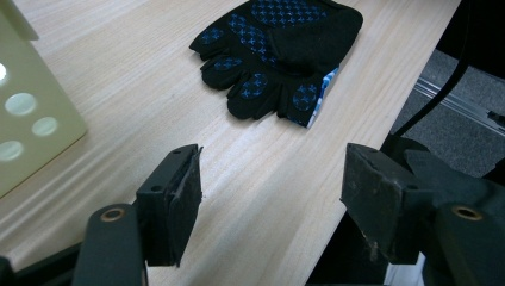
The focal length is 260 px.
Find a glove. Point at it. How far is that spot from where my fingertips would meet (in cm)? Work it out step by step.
Where the fingertips would meet: at (275, 157), depth ≈ 11.2 cm
Glove: at (274, 47), depth ≈ 15.9 cm
Forward = object depth - fingertip depth = 15.9 - 11.2 = 4.7 cm
Right of the fingertips ≈ 0.4 cm
Down from the fingertips ≈ -6.5 cm
Distance = sqrt(forward^2 + right^2 + down^2) = sqrt(4.7^2 + 0.4^2 + (-6.5)^2) = 8.0 cm
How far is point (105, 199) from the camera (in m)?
0.116
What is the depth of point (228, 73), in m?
0.155
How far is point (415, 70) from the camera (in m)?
0.186
